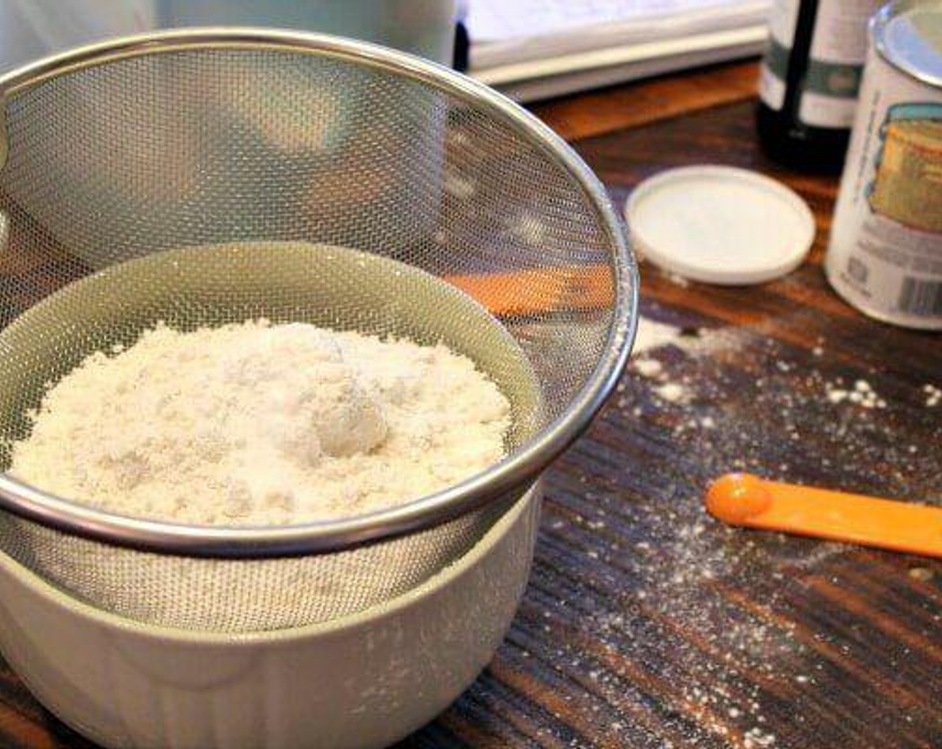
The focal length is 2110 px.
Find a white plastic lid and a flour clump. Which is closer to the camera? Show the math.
White plastic lid: pixel (720, 225), depth ≈ 83.8 cm
Flour clump: pixel (263, 425), depth ≈ 61.5 cm
Depths: 61.5 < 83.8
Closer: flour clump
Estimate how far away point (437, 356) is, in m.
0.668
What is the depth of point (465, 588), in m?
0.589
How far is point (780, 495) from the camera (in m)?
0.716
